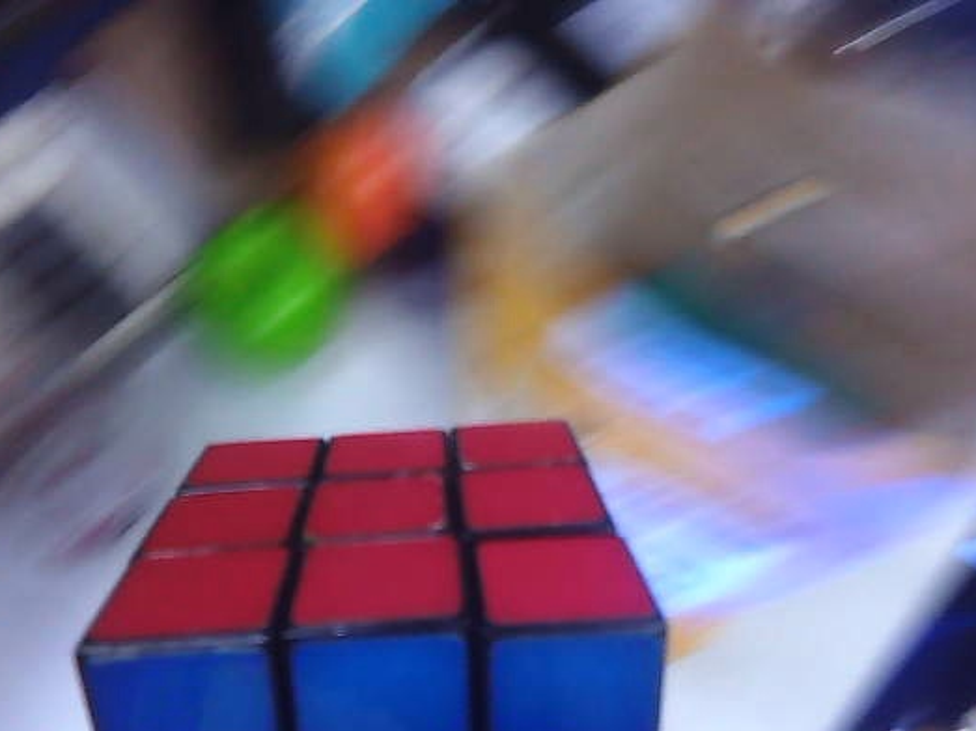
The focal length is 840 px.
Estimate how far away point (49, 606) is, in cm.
43.1
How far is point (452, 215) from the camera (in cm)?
48.8
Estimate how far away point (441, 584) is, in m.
0.091
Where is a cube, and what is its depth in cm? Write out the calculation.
Pixel: (575, 629)
Endpoints: (487, 660), (660, 651)
Apparent size = sqrt((660 - 487)^2 + (660 - 651)^2) = 173 px
Actual size ≈ 1.7 cm
Distance = focal length * actual size / apparent size = 840 * 1.7 / 173 = 8.3 cm
